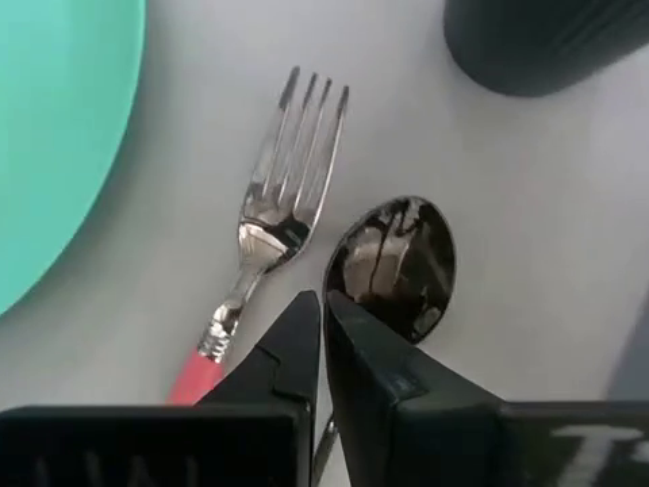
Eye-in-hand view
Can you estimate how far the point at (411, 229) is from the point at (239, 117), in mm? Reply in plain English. The point at (239, 117) and the point at (411, 229) are 69mm apart.
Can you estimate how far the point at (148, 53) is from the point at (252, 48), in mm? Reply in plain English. The point at (252, 48) and the point at (148, 53) are 41mm apart.
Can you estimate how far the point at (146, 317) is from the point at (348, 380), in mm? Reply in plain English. The point at (348, 380) and the point at (146, 317) are 97mm apart.
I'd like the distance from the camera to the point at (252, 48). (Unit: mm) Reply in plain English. The camera is separated from the point at (252, 48) by 150mm.
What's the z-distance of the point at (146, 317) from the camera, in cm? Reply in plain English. From the lens, the point at (146, 317) is about 15.0cm away.
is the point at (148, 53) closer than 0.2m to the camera Yes.
